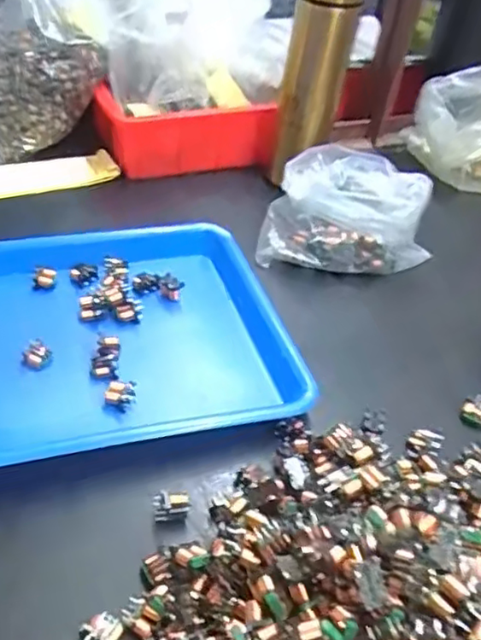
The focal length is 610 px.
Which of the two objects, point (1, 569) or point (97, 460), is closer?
point (1, 569)

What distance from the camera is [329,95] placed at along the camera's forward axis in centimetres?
68.2

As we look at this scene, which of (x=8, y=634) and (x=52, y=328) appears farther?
(x=52, y=328)

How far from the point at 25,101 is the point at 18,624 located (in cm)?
55.1

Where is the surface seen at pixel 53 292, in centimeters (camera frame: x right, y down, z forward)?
(-17.1, -2.4, 54.3)

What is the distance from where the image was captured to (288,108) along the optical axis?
2.232 ft

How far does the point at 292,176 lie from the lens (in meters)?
0.591

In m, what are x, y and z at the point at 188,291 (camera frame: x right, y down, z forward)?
(-0.050, -0.026, 0.575)

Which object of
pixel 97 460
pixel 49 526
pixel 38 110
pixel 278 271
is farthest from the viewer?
pixel 38 110

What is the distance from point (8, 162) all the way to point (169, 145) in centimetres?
19.0

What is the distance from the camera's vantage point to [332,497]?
36.0cm

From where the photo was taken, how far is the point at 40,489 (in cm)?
39.3

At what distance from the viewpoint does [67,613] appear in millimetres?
344

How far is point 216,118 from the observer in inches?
27.18

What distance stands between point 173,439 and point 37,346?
13.9 cm

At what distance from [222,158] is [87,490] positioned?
0.459 metres

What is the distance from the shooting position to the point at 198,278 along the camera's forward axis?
597 millimetres

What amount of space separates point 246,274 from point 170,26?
0.278m

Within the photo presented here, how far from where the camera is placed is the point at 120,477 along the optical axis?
0.415 metres

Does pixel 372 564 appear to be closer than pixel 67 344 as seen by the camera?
Yes

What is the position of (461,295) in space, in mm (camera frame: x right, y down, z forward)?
(217, -22, 634)

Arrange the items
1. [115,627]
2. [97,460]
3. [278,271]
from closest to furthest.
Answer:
[115,627] < [97,460] < [278,271]

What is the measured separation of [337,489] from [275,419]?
93 mm
